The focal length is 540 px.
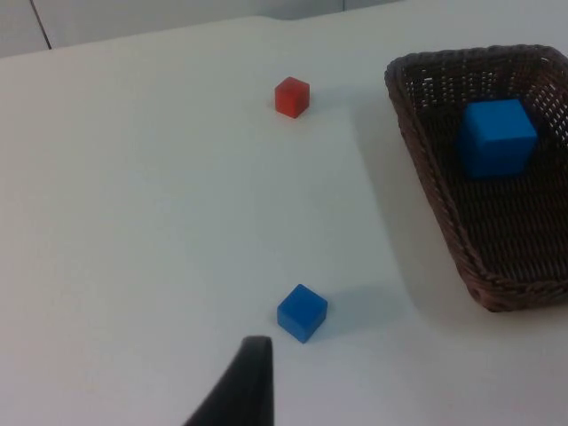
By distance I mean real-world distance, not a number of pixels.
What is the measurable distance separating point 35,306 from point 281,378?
21.2cm

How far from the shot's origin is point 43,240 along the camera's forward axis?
0.496m

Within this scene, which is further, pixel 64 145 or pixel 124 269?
pixel 64 145

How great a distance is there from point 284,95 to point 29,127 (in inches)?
10.98

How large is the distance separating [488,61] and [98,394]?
47.6 centimetres

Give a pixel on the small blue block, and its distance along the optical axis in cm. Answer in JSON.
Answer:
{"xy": [301, 312], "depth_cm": 41.7}

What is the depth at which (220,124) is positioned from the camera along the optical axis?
1.959 ft

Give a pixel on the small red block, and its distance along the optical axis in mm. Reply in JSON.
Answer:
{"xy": [291, 96], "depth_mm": 581}

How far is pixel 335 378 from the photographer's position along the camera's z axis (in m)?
0.409

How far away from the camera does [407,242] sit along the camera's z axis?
49.0 centimetres

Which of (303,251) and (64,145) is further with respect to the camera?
(64,145)

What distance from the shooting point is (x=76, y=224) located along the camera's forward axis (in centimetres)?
50.8

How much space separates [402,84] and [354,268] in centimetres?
18.8

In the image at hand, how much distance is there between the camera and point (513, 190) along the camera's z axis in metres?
0.511

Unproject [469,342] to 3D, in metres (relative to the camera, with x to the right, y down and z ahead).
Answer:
(0.141, 0.093, 0.427)

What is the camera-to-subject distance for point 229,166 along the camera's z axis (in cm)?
55.5

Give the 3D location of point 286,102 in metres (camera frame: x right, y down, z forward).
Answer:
(-0.001, -0.130, 0.591)

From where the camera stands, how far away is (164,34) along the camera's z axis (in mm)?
712

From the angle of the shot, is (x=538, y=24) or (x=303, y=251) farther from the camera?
(x=538, y=24)
